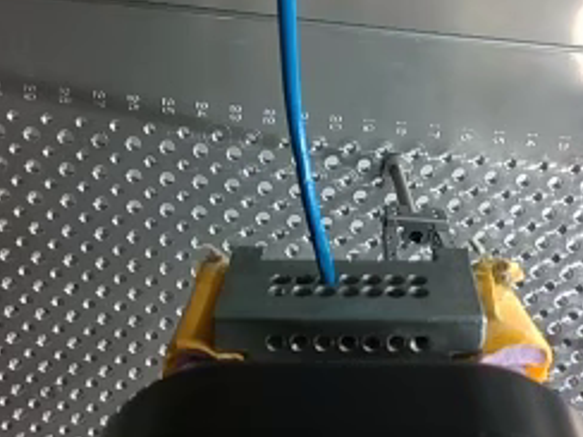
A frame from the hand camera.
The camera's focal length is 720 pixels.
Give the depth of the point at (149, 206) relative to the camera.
483 mm.
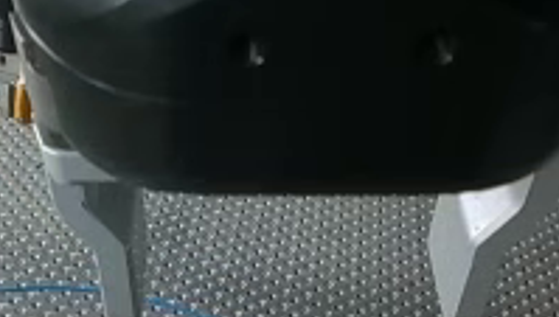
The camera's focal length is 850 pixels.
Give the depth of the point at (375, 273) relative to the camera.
807 mm.
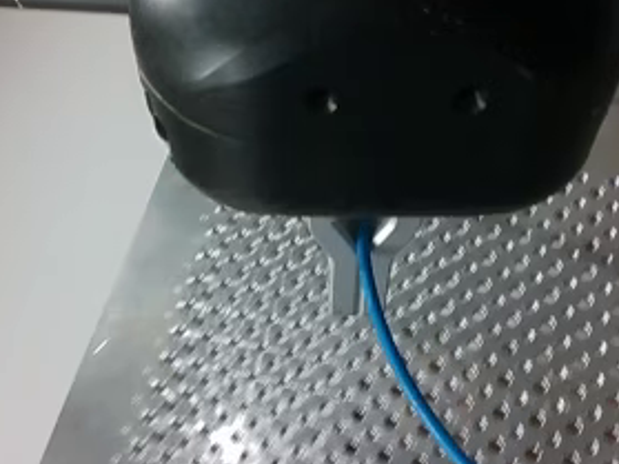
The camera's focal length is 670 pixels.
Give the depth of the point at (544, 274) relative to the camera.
417 mm.
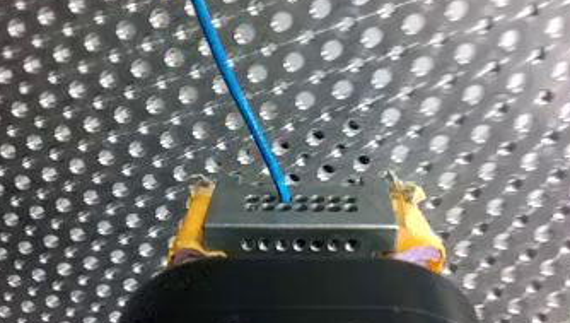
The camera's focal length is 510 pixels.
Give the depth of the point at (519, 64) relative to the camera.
241 mm.
